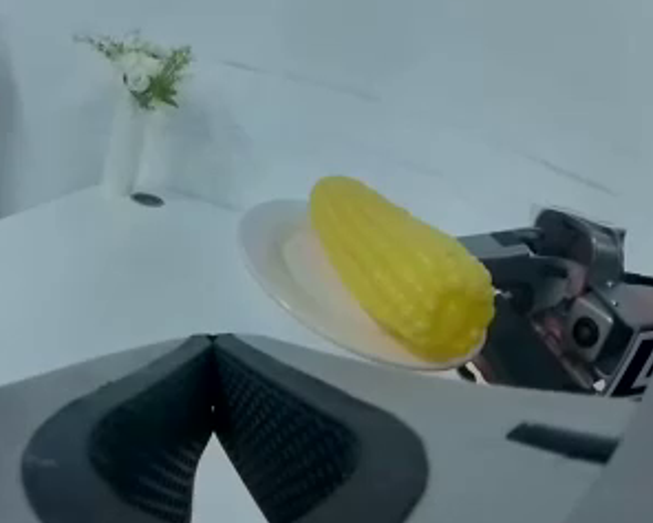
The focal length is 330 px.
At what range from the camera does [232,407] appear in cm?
10.1

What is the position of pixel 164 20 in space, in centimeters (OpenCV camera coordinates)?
(-33.3, -53.6, 55.2)

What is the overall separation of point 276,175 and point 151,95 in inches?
12.87

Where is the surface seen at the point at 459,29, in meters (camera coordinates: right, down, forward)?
(0.327, -0.473, 0.640)

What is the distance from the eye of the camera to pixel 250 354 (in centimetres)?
10.1

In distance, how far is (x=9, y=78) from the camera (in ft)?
1.745

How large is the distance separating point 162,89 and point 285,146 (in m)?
0.297

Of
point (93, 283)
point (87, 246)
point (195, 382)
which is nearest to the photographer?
point (195, 382)

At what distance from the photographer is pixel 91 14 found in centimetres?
51.1

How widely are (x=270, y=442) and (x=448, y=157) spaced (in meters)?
0.770

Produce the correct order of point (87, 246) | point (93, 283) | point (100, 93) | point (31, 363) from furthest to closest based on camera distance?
point (100, 93)
point (87, 246)
point (93, 283)
point (31, 363)

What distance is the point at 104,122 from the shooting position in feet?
2.053

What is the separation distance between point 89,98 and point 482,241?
0.844 metres

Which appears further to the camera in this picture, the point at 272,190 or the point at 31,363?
the point at 272,190

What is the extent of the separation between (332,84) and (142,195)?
476mm

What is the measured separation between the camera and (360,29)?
0.618 metres

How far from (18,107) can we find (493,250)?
1.058 m

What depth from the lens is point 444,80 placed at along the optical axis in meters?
0.681

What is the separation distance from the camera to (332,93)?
667mm

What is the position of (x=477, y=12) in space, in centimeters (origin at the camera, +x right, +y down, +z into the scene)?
(37.7, -51.1, 62.9)

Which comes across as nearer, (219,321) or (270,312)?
(219,321)

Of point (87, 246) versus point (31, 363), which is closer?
point (31, 363)

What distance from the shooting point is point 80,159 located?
0.654m
